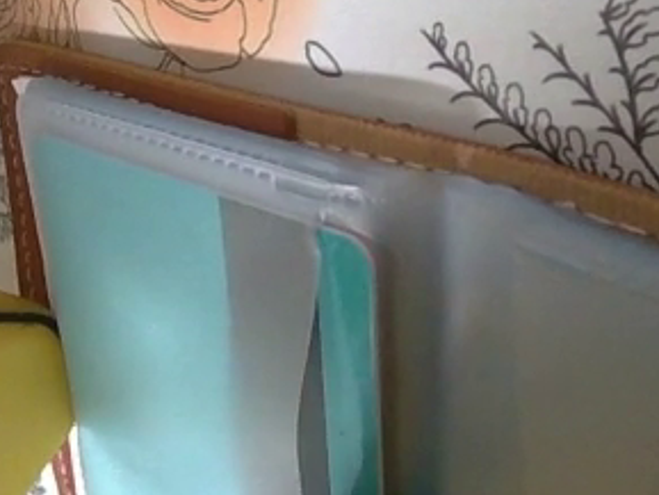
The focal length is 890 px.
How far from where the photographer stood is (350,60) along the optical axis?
8.3cm

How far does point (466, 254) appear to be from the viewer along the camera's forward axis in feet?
0.254

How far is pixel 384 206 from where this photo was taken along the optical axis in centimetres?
8.1

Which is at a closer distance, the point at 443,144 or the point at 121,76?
the point at 443,144

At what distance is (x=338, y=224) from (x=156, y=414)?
45 mm

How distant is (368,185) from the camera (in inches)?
3.22

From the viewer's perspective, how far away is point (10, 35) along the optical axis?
0.122 metres

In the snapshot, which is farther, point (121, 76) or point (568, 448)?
point (121, 76)

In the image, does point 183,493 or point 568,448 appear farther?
point 183,493

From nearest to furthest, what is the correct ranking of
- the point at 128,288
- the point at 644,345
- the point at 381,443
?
1. the point at 644,345
2. the point at 381,443
3. the point at 128,288

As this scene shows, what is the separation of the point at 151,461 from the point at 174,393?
15 millimetres

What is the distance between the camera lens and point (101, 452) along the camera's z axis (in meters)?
0.128

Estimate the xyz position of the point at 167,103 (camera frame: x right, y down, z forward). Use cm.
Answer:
(-1.8, -1.7, 10.2)

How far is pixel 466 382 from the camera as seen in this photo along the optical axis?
0.267 ft

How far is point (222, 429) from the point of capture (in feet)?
0.350

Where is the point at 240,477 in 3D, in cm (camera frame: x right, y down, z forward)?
(-1.1, 2.7, 10.8)

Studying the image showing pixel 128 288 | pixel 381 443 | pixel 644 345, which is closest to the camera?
pixel 644 345

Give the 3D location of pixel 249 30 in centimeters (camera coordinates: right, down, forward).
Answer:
(-0.8, -2.2, 9.0)

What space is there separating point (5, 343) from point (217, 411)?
32 mm

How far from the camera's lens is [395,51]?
79 mm
